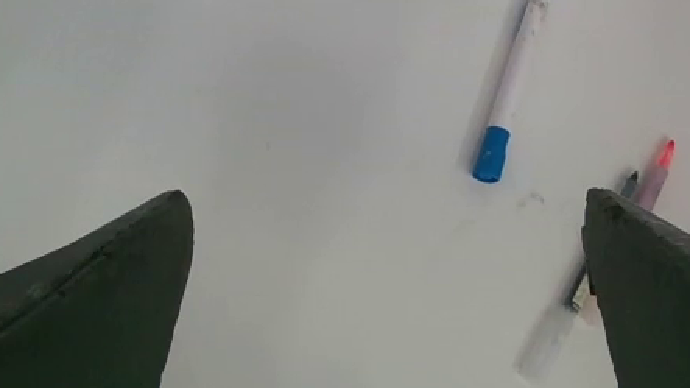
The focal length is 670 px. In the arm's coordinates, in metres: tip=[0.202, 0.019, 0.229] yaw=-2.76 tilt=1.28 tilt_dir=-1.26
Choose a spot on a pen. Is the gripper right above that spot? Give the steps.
Pen: at (488, 169)
Going straight down, the gripper lands at: (295, 316)
Gap right in the picture ~ 0.110 m
Gap up in the picture ~ 0.085 m
Picture right, in the arm's axes = (cos(yaw), sin(yaw)) = (cos(-2.76), sin(-2.76)) = (-0.928, -0.372)
Picture up, in the arm's axes = (-sin(yaw), cos(yaw)) = (0.372, -0.928)
Move = gap right * picture right + gap up * picture up = 0.110 * (-0.928, -0.372) + 0.085 * (0.372, -0.928) = (-0.070, -0.120) m
Goal = tip + move = (0.202, 0.019) + (-0.070, -0.120) = (0.132, -0.101) m
Distance to move = sqrt((-0.070)**2 + (-0.120)**2) = 0.139 m
Lined up (within 0.02 m)? 0.139 >= 0.02, so no
